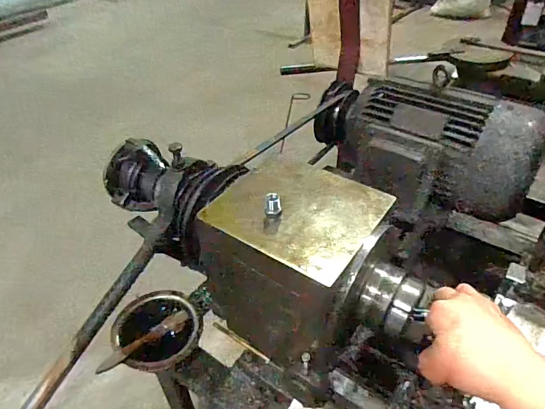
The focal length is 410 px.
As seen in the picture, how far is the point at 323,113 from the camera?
31.02 inches

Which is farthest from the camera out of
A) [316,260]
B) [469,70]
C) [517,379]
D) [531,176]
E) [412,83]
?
[469,70]

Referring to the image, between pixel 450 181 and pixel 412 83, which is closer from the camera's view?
pixel 450 181

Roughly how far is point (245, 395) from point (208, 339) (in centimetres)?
9.8

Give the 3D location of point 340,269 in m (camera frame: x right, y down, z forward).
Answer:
(0.065, 0.063, 0.394)

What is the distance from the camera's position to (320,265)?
39.4 cm

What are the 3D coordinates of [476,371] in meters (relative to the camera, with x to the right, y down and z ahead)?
(0.158, 0.129, 0.316)

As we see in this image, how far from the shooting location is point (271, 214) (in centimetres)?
44.0

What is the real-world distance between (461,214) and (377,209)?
0.898ft

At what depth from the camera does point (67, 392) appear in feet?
3.95

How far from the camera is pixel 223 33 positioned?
2.24 m

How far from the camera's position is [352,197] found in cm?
46.5

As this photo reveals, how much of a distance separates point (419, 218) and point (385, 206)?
0.23 m

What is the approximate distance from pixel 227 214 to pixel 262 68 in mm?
2247

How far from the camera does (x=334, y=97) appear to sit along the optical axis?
0.78 metres

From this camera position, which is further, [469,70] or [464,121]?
[469,70]

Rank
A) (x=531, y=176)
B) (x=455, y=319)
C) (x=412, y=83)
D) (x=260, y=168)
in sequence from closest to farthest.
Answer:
(x=455, y=319) → (x=260, y=168) → (x=531, y=176) → (x=412, y=83)

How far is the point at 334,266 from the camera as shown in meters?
0.40

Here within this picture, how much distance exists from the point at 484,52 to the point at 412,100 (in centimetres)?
68.1

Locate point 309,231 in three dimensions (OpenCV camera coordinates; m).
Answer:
(0.039, 0.028, 0.423)

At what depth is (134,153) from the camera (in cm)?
59.0

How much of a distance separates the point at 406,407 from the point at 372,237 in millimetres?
185
